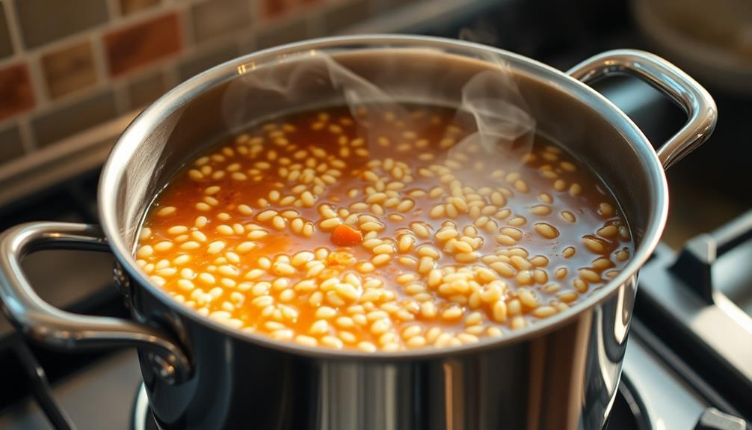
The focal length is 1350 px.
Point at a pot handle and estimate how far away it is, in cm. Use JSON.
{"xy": [663, 84], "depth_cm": 61.4}
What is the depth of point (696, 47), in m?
0.85
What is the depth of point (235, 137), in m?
0.68
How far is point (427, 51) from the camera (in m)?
0.66
